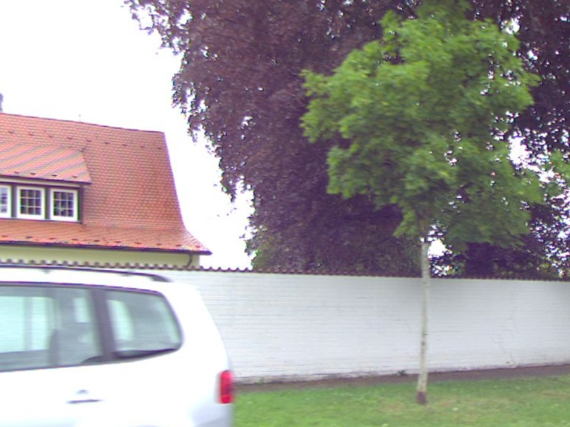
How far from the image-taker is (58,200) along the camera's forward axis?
28869 millimetres

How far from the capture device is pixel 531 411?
28.9 feet

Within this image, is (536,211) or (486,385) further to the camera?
(536,211)

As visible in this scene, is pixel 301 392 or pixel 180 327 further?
pixel 301 392

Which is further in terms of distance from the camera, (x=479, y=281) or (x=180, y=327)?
(x=479, y=281)

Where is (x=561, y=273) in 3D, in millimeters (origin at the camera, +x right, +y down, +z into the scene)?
(6905, 1407, 18313)

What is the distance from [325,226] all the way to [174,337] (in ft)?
37.6

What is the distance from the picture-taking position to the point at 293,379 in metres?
13.9

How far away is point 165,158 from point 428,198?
2442 centimetres

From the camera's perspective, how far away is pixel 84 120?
32647 mm

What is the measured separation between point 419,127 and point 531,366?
320 inches

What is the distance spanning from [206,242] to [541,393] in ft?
61.7

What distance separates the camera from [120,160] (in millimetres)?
31948

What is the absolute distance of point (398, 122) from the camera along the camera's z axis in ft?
30.9

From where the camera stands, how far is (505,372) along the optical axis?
14524 millimetres

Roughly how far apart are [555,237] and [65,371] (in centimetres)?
1298

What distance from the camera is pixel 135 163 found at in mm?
32112

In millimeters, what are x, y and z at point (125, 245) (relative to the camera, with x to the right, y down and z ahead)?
(-5438, 1102, 26669)

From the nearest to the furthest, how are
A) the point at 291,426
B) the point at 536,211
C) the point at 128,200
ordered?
the point at 291,426, the point at 536,211, the point at 128,200

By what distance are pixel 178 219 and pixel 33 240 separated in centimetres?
668

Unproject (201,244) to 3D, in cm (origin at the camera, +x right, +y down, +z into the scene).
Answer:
(-298, 112, 2807)

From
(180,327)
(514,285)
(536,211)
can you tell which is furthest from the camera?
(514,285)

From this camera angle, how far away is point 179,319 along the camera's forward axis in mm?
4866
